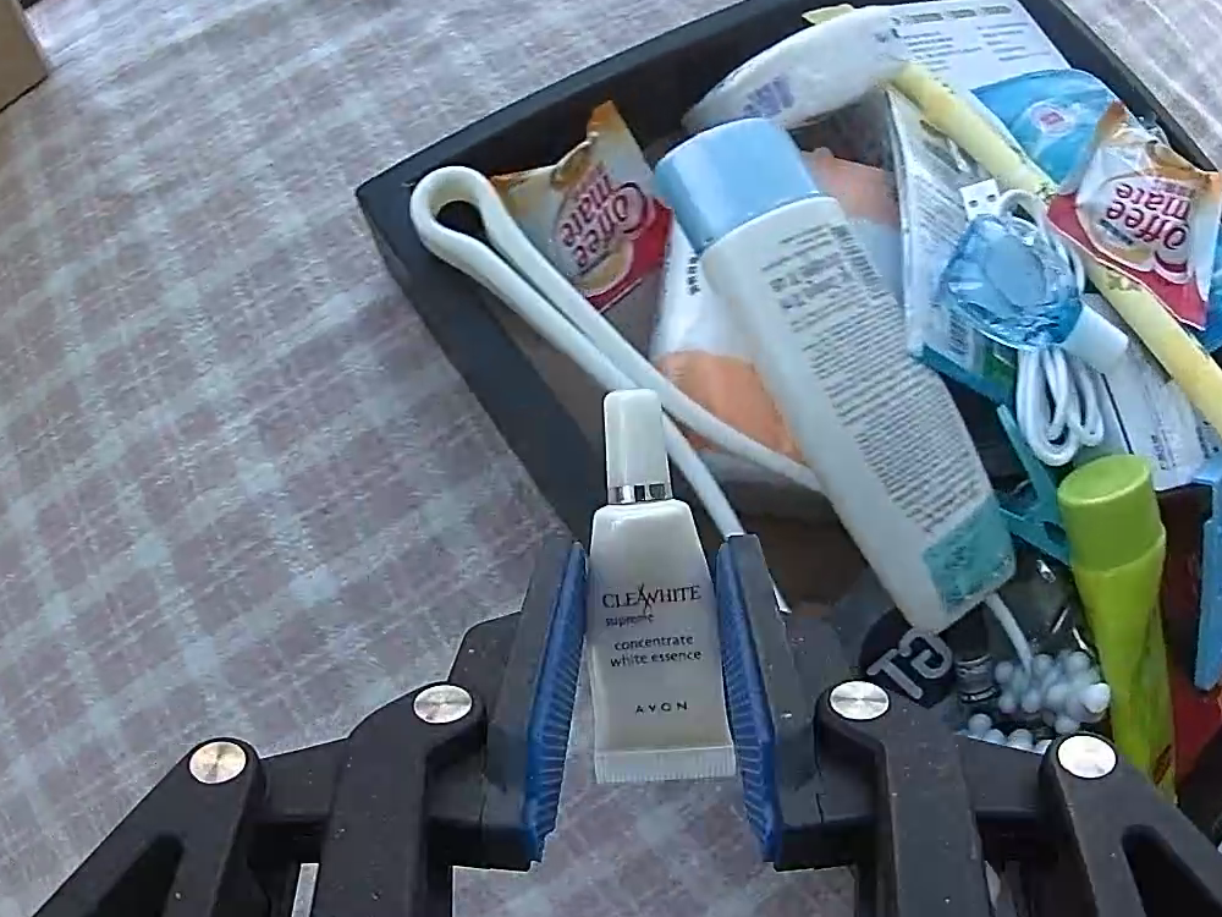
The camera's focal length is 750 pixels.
Would a finger opening of 0.7 centimetres be wide enough for the small white tube?
[a] Yes
[b] No
b
Thinking about the small white tube, would the white-blue bottle need to go farther away from the camera or closer to the camera to end up in the same spot?
[a] closer
[b] farther
a
To drag the white-blue bottle across to the black tray located at (666, 71), does it go up or down in the image?
[a] up
[b] down
a
From the camera's point of view, does the black tray located at (666, 71) need to move closer or farther to get to the small white tube?
[a] farther
[b] closer
b
Should the white-blue bottle be slid right or left to be centred horizontally, assuming the camera doesn't move?
[a] right
[b] left
b
Tell me whether the white-blue bottle needs to go down or up in the image to reach the small white tube.
[a] up
[b] down
b
